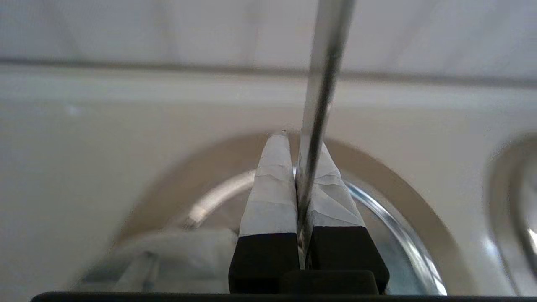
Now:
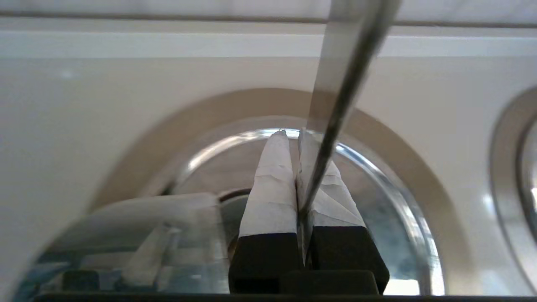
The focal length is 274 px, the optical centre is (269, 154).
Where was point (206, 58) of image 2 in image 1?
[221, 105]
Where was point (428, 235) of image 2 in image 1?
[436, 277]
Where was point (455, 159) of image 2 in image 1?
[456, 202]
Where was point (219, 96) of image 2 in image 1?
[234, 140]
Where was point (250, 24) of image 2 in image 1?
[263, 76]
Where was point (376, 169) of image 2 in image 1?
[384, 210]
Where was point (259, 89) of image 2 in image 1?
[271, 134]
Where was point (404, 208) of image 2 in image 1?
[412, 250]
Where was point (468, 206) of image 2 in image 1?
[472, 249]
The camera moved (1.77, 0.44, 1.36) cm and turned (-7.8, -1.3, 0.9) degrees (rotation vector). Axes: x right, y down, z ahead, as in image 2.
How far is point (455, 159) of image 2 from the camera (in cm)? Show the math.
Match in image 1: (456, 202)
Lens distortion: small
With the camera's turn undone = (456, 202) rotated by (7.8, 1.3, -0.9) degrees = (463, 162)
Disparity in x = 463 − 455 = 8 px, too small to triangulate
Depth by eye ≈ 27.2 cm
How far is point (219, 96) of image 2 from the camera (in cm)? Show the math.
Match in image 1: (234, 140)
Lens distortion: small
With the camera's turn undone = (234, 140) rotated by (7.8, 1.3, -0.9) degrees = (239, 103)
Disparity in x = 239 − 219 = 20 px
Pixels from centre = 239 − 269 = -30 px
Depth = (focal length × move right − pixels from centre × move ahead) / disparity = (274 × 1.77 − (-30) × 1.36) / 20 = (484.98 − (-40.8)) / 20 = 525.78 / 20 = 26.3 cm
